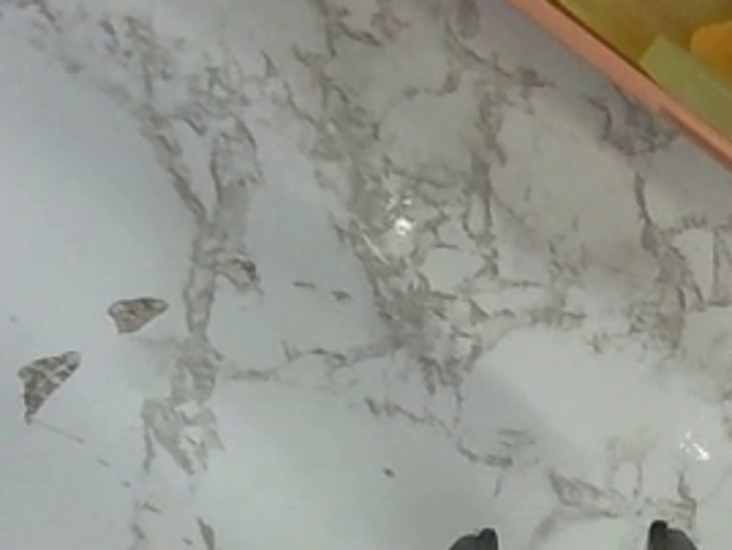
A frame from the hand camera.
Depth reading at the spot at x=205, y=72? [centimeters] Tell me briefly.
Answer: Estimated at 17.1 centimetres.
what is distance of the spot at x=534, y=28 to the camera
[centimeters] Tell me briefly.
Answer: 16.1 centimetres, roughly.
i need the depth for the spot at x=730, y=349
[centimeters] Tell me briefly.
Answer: The spot at x=730, y=349 sits about 16.8 centimetres away.
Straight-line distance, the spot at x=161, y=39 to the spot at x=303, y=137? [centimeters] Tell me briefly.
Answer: roughly 2.4 centimetres
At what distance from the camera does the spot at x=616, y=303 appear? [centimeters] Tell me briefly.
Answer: Approximately 16.9 centimetres.
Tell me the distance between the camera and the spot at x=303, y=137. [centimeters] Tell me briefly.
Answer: 17.1 centimetres, roughly.
